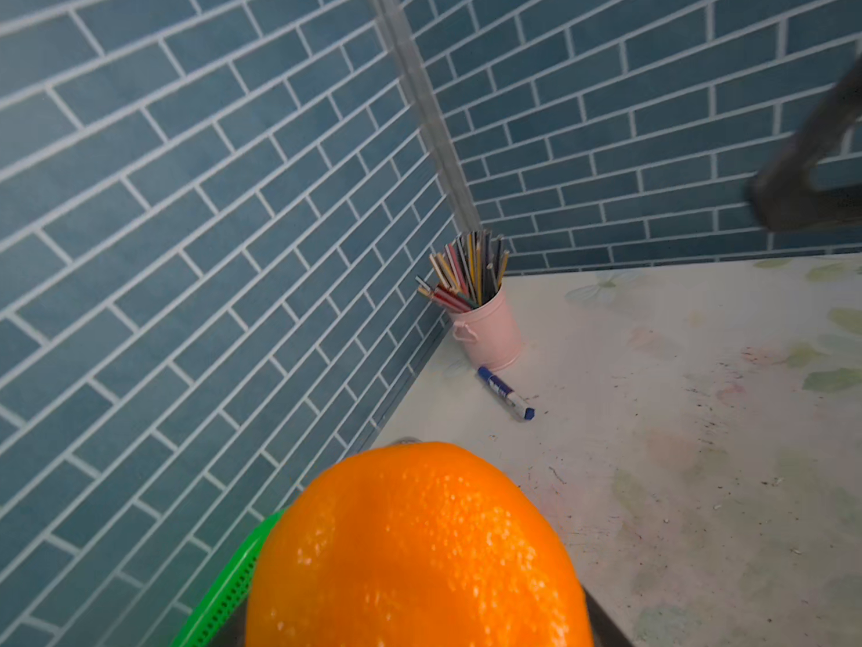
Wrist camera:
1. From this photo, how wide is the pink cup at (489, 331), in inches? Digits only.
3.5
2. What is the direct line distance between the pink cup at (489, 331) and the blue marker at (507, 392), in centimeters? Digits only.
8.8
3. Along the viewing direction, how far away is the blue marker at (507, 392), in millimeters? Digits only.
561
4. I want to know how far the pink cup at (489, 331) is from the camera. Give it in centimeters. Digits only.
58.3
